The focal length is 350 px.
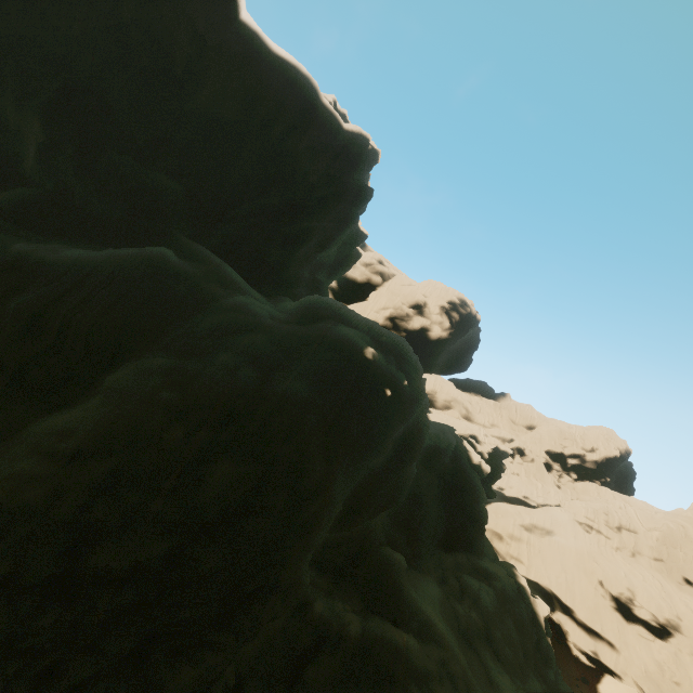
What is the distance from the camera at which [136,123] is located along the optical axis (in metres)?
22.2

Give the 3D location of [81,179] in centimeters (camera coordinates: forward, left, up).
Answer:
(2112, 1614, 1020)

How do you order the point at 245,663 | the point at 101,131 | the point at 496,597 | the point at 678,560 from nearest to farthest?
the point at 245,663
the point at 101,131
the point at 496,597
the point at 678,560

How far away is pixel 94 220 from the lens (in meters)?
22.4

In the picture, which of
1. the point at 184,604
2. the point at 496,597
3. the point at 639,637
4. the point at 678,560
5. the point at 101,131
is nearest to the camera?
the point at 184,604

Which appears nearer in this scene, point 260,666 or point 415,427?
point 260,666

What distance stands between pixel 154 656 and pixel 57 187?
25.5 m

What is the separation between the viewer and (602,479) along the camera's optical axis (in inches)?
2479

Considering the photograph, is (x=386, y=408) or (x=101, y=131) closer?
(x=386, y=408)

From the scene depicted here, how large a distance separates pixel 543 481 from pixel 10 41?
77112 millimetres

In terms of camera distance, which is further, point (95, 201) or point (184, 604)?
point (95, 201)

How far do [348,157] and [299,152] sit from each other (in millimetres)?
7682

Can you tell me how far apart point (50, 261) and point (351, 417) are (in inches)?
708

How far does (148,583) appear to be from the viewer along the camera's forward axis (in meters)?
11.7

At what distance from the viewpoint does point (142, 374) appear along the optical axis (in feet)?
49.0

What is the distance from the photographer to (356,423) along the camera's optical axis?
1540 centimetres

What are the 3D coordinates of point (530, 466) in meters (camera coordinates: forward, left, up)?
(62.62, -33.17, -21.63)

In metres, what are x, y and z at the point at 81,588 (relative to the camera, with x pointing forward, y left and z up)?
(11.73, 8.97, -8.20)

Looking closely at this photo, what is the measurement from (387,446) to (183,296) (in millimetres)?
13413

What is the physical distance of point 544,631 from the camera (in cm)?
2647

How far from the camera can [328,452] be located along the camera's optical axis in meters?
14.4

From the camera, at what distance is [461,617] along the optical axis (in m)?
22.0

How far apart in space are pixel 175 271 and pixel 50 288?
5908 millimetres
